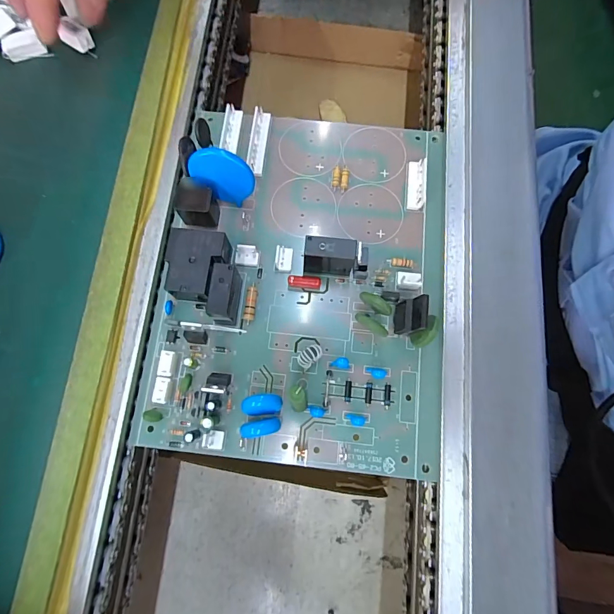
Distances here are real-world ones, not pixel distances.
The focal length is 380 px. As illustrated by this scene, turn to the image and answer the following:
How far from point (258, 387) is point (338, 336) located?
0.154 feet

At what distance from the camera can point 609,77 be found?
1240 millimetres

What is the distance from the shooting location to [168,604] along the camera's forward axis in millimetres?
255

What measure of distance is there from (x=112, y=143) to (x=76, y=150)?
2.1 centimetres

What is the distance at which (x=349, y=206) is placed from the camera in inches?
8.27

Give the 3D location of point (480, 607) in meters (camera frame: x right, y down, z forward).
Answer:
(0.068, 0.118, 0.156)

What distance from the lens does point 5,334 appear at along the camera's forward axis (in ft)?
0.603

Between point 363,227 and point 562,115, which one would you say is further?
point 562,115

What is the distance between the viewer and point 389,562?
0.265 m

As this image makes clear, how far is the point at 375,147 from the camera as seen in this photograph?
218mm

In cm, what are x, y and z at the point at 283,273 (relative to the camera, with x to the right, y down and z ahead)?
(-1.2, -1.8, 20.0)

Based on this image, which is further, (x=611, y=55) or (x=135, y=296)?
(x=611, y=55)

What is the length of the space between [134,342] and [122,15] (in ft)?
0.642

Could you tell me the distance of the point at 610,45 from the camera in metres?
1.225

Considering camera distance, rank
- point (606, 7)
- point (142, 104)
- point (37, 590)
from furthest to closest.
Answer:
1. point (606, 7)
2. point (142, 104)
3. point (37, 590)

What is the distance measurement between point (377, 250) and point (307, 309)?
0.049m

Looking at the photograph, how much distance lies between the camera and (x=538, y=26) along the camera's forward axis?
4.317 ft

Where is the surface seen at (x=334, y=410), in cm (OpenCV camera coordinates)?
(1.3, 4.9, 18.6)

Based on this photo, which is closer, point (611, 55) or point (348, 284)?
point (348, 284)

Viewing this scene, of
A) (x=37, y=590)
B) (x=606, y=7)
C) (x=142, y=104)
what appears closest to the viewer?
(x=37, y=590)

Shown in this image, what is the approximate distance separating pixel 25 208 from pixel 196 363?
4.95 inches

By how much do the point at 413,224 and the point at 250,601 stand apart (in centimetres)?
26.3

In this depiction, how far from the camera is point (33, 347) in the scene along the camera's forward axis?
0.593 feet
